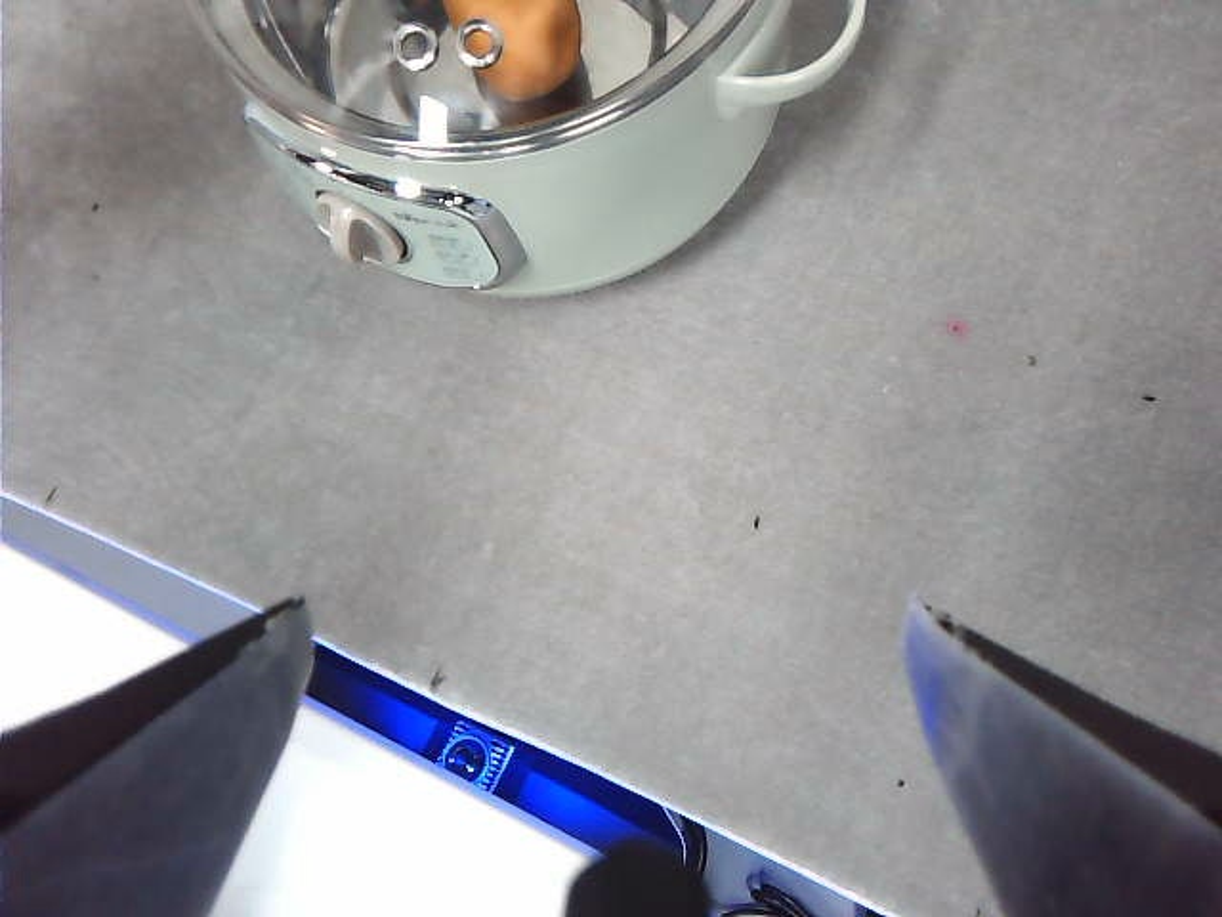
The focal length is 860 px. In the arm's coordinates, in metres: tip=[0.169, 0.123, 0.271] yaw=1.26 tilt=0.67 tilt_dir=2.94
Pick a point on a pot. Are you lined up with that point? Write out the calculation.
Pot: at (510, 148)
Where the gripper would land if lowered straight down: (671, 682)
Offset right in the picture ~ -0.051 m
Offset up in the picture ~ 0.174 m
Picture right, in the arm's axes = (cos(yaw), sin(yaw)) = (cos(1.26), sin(1.26)) = (0.306, 0.952)
Picture up, in the arm's axes = (-sin(yaw), cos(yaw)) = (-0.952, 0.306)
Move = offset right * picture right + offset up * picture up = -0.051 * (0.306, 0.952) + 0.174 * (-0.952, 0.306) = (-0.181, 0.005) m
Goal = tip + move = (0.169, 0.123) + (-0.181, 0.005) = (-0.012, 0.128) m
Length of the move = sqrt((-0.181)**2 + 0.005**2) = 0.181 m
Lined up (within 0.02 m)? 0.181 >= 0.02, so no
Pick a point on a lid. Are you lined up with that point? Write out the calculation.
Lid: at (503, 67)
Where the gripper would land if lowered straight down: (671, 682)
Offset right in the picture ~ -0.066 m
Offset up in the picture ~ 0.246 m
Picture right, in the arm's axes = (cos(yaw), sin(yaw)) = (cos(1.26), sin(1.26)) = (0.306, 0.952)
Picture up, in the arm's axes = (-sin(yaw), cos(yaw)) = (-0.952, 0.306)
Move = offset right * picture right + offset up * picture up = -0.066 * (0.306, 0.952) + 0.246 * (-0.952, 0.306) = (-0.254, 0.012) m
Goal = tip + move = (0.169, 0.123) + (-0.254, 0.012) = (-0.085, 0.135) m
Length of the move = sqrt((-0.254)**2 + 0.012**2) = 0.254 m
Lined up (within 0.02 m)? 0.254 >= 0.02, so no
